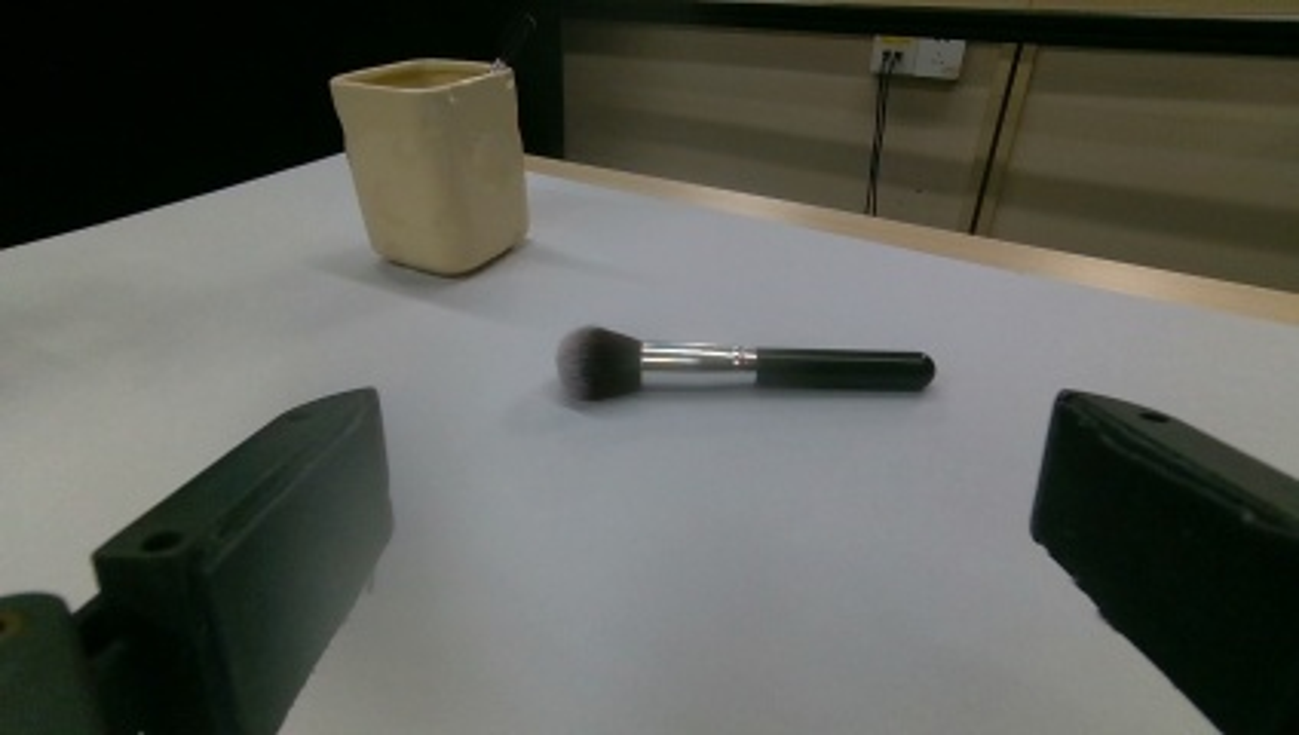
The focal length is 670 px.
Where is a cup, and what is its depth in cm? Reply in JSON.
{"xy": [427, 111], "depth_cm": 34.0}
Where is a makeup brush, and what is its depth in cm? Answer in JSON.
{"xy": [608, 359], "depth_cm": 28.5}
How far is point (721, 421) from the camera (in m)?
0.28
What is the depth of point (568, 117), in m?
1.77
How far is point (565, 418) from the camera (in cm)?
28.3
